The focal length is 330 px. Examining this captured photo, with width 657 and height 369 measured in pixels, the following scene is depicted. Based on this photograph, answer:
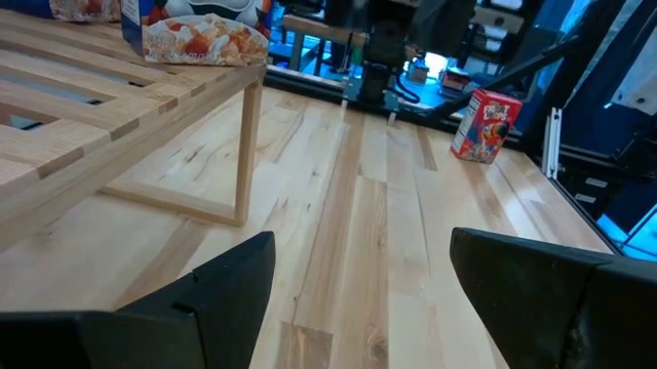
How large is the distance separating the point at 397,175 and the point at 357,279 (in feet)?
0.80

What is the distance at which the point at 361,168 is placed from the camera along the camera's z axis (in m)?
0.51

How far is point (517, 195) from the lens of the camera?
1.840 feet

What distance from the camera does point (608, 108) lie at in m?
2.33

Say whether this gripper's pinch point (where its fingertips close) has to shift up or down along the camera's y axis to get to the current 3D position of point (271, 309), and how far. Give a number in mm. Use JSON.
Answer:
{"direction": "down", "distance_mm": 79}

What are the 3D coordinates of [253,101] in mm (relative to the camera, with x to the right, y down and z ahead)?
(-65, -71, 277)

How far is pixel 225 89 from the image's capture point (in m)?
0.20

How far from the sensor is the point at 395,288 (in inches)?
12.40

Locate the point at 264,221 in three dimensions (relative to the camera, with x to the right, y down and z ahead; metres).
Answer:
(-0.072, 0.037, 0.355)

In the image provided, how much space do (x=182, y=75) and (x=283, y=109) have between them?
488 mm

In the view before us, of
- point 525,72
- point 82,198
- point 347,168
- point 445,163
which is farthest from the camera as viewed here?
point 525,72

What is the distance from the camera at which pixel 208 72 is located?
0.19 metres

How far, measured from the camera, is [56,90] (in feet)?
0.48

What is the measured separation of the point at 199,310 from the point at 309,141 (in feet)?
1.65

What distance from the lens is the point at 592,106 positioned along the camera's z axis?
2446 mm

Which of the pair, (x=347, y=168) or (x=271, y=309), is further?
(x=347, y=168)

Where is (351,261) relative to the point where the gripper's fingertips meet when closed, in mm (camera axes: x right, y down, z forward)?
(10, 56, 223)

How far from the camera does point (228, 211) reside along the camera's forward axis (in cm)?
34.6

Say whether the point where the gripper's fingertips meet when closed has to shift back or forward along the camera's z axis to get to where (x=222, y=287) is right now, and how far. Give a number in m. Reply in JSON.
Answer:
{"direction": "back", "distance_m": 0.040}

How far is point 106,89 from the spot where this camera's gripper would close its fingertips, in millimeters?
128

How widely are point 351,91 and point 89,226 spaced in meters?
0.60

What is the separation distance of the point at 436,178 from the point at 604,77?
271.0 centimetres

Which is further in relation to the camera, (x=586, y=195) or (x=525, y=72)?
(x=586, y=195)

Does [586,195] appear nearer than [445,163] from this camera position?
No

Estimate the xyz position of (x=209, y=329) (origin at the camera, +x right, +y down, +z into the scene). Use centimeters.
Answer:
(-2.4, 2.8, 6.4)

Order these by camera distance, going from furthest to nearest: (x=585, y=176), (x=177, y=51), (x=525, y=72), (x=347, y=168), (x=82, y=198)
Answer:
(x=585, y=176)
(x=525, y=72)
(x=347, y=168)
(x=177, y=51)
(x=82, y=198)

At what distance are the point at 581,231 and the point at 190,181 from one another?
1.835 ft
